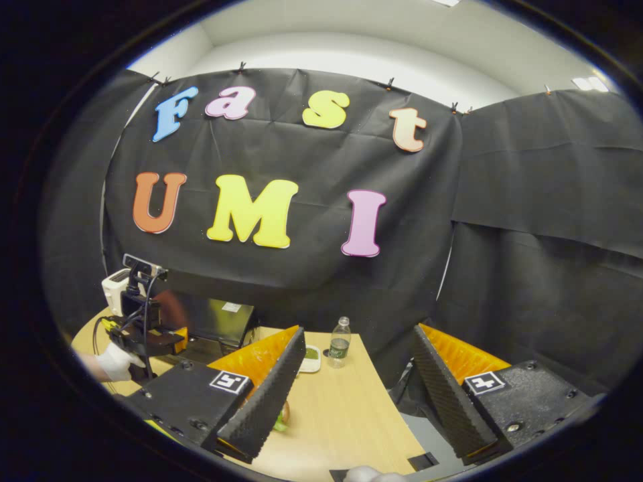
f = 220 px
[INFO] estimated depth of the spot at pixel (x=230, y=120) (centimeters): 75.4
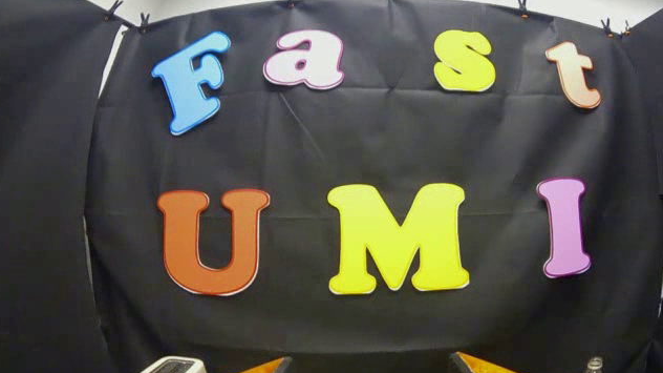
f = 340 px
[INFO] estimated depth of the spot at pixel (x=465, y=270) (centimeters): 68.3
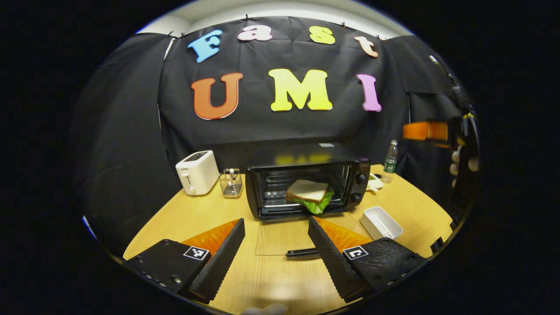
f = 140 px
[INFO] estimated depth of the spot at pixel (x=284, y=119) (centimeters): 65.1
